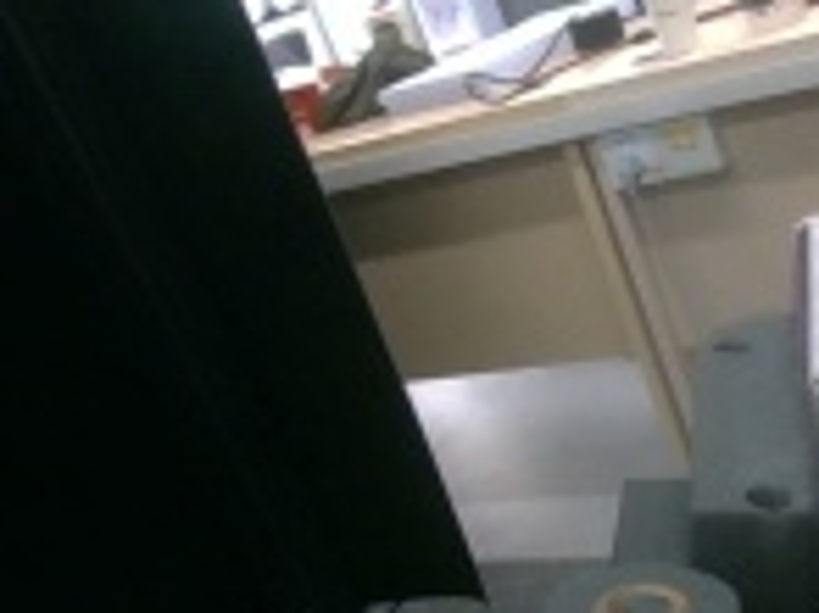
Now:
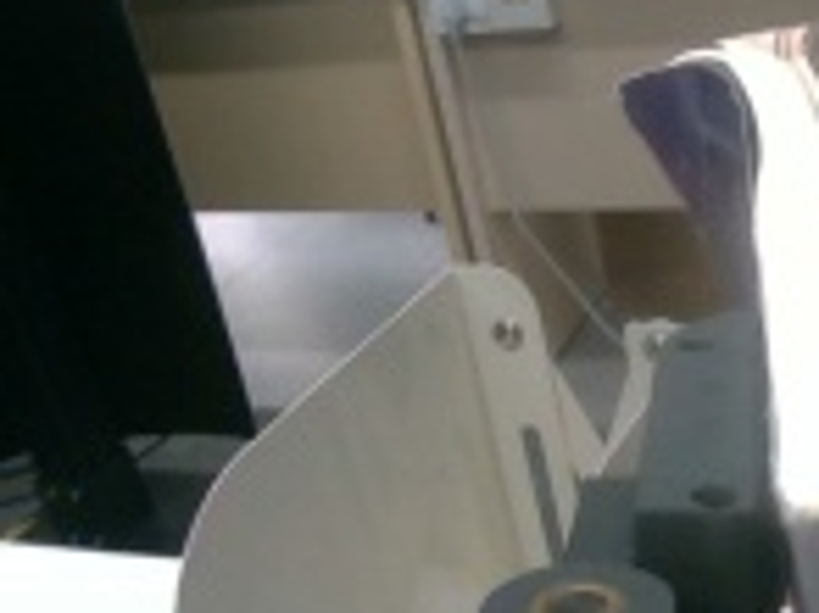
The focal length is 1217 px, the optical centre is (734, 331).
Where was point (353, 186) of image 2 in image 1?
[552, 340]
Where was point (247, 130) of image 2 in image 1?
[450, 301]
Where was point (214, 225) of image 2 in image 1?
[426, 392]
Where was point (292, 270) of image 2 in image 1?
[502, 424]
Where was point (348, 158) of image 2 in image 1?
[544, 315]
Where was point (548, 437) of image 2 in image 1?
out of view
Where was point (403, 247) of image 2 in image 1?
[606, 392]
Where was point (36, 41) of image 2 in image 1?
[260, 252]
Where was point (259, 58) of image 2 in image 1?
[454, 233]
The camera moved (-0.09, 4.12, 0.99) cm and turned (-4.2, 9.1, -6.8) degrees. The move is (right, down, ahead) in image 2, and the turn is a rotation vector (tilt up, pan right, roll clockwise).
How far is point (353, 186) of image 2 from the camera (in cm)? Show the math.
In image 1: (552, 340)
Lens distortion: small
With the camera's turn undone = (552, 340) rotated by (4.2, -9.1, 6.8) degrees = (353, 215)
Parallax in y = 215 - 186 = 29 px
Pixels from centre = 215 - 331 = -116 px
Depth = (focal length · move down - pixels from centre · move ahead) / parallax = (1217 · 4.12 - (-116) · 0.99) / 29 = (5014.04 - (-114.84)) / 29 = 5128.88 / 29 = 176.9 cm
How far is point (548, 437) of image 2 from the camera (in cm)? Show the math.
In image 1: out of view, so can't triangulate
Depth ≈ 37.3 cm
